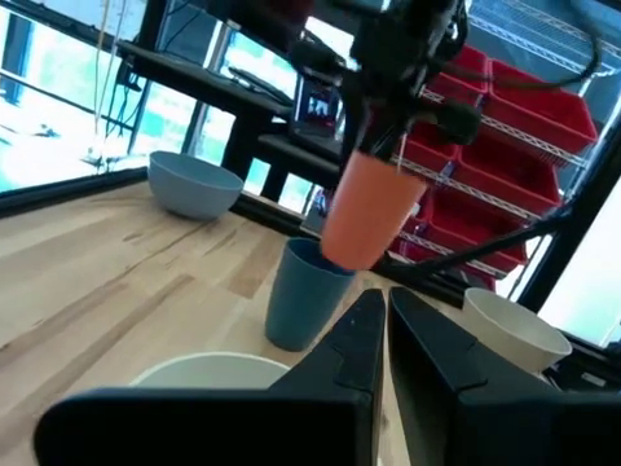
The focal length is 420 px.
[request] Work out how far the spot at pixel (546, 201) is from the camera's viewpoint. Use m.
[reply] 1.970 m.
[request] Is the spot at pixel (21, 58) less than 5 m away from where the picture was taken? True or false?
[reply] True.
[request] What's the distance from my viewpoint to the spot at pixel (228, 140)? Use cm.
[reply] 109.9 cm.
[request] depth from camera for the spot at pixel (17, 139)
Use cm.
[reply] 330.0 cm.
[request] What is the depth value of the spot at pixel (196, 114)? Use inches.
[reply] 134.7 in.
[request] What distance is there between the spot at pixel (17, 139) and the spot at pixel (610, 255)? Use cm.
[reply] 421.2 cm.
